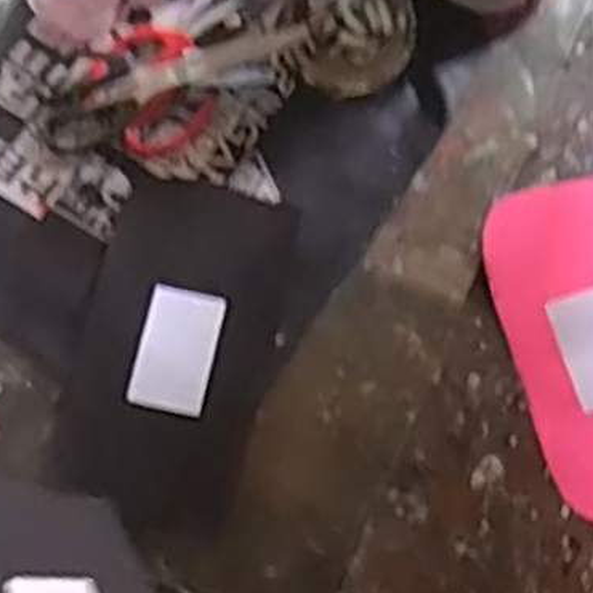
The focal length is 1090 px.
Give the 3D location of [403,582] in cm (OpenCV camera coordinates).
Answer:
(7.0, 18.9, 72.2)

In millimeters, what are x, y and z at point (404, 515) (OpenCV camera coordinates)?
(73, 147, 733)

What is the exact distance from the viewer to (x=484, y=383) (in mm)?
754

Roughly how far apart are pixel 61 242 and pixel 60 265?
0.053 feet

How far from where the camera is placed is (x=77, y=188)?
77.3cm

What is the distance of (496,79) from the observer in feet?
2.584

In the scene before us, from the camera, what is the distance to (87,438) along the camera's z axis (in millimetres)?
738

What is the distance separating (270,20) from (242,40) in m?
0.026

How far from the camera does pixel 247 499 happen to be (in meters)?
0.733

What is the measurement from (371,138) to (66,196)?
8.66 inches

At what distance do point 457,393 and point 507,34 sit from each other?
0.892ft

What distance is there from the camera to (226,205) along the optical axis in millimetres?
765

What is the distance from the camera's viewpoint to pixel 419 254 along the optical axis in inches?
30.13

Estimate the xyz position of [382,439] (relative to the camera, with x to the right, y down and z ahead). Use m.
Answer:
(0.058, 0.097, 0.743)

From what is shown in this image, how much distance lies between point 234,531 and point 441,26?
0.386 m

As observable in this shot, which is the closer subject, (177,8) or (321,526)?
(321,526)

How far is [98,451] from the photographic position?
2.411ft

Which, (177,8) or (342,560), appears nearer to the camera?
(342,560)

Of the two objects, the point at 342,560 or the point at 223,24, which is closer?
the point at 342,560

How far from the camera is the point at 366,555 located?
723 mm
